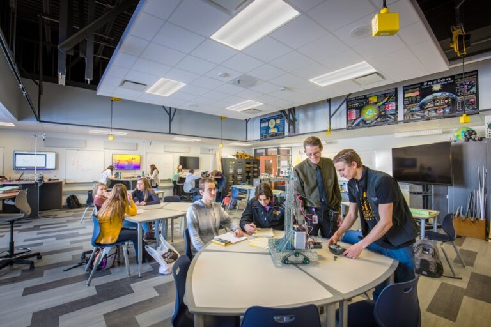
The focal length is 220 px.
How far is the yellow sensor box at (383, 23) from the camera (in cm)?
170.2
